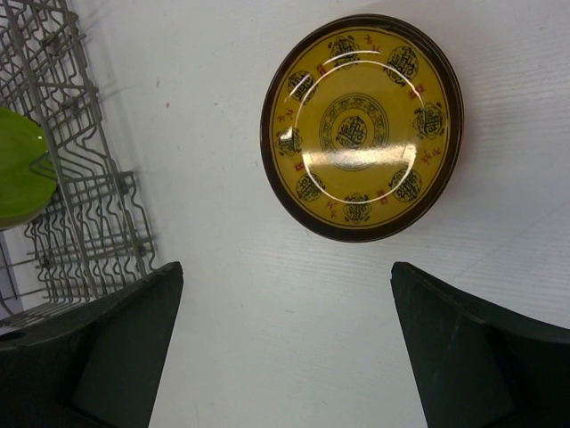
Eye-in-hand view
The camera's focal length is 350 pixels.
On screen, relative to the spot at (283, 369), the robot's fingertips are higher.
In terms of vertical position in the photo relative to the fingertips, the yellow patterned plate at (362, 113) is further up.
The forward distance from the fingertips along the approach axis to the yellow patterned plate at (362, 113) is 13cm.
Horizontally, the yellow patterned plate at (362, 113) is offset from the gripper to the right.
